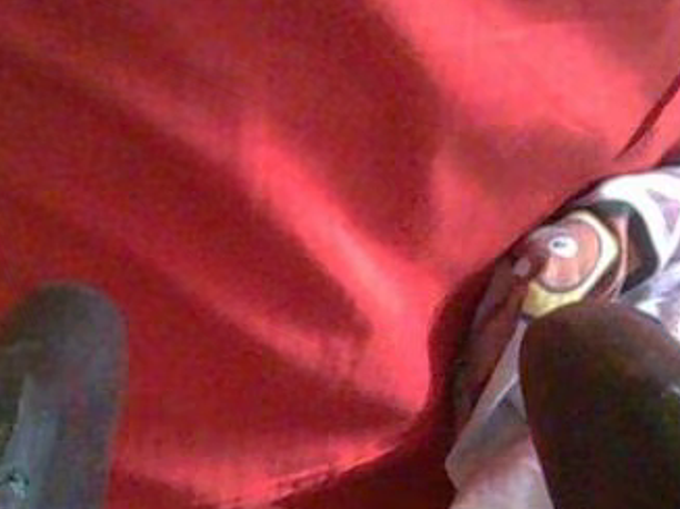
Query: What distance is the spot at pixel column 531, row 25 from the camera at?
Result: 229 mm.
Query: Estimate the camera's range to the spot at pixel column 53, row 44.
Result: 164 mm.
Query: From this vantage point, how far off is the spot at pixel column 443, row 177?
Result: 263 mm.
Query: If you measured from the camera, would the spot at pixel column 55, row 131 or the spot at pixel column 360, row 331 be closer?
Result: The spot at pixel column 55, row 131.
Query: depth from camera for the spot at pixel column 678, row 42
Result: 292 mm.
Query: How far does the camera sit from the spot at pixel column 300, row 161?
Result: 213 mm.
